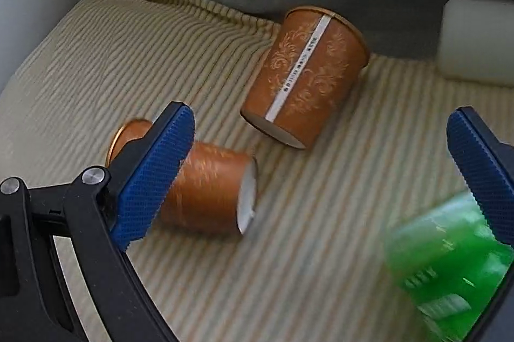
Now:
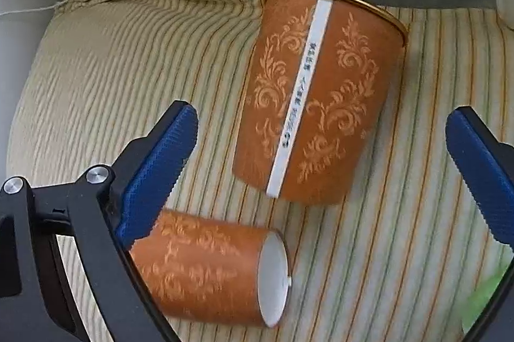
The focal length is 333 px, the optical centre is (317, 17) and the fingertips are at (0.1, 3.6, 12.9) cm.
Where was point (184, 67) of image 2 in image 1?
[205, 57]
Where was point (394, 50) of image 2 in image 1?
[360, 64]
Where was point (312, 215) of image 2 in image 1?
[287, 152]
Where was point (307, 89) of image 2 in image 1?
[306, 61]
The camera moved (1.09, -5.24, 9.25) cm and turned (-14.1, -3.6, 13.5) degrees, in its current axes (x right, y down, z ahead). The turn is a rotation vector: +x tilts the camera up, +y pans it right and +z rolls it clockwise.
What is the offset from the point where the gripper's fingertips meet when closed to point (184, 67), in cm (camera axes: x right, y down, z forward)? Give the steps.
Same point in image 1: (205, 57)
Lens distortion: small
With the camera's turn undone = (205, 57) rotated by (14.1, 3.6, -13.5) degrees = (231, -3)
Parallax in y = -3 − 67 = -70 px
Pixels from centre = -3 − 17 = -20 px
Depth = (focal length × move down − pixels from centre × move ahead) / parallax = (333 × (-5.24) − (-20) × 9.25) / (-70) = (-1744.92 − (-185)) / (-70) = -1559.92 / (-70) = 22.3 cm
Right of the camera ≈ -9.5 cm
Down from the camera ≈ 3.6 cm
From the fingertips = (right, down, depth) − fingertips = (-9.5, 3.6, 22.3) − (0.1, 3.6, 12.9) = (-9.6, 0.0, 9.4) cm
Between the fingers? no
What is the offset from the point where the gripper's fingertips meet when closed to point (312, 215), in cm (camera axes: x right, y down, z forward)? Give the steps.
Same point in image 1: (287, 152)
Lens distortion: too large to triangulate
Depth ≈ 15.5 cm
Right of the camera ≈ -0.3 cm
Down from the camera ≈ 10.6 cm
From the fingertips = (right, down, depth) − fingertips = (-0.3, 10.6, 15.5) − (0.1, 3.6, 12.9) = (-0.4, 7.0, 2.6) cm
Between the fingers? no
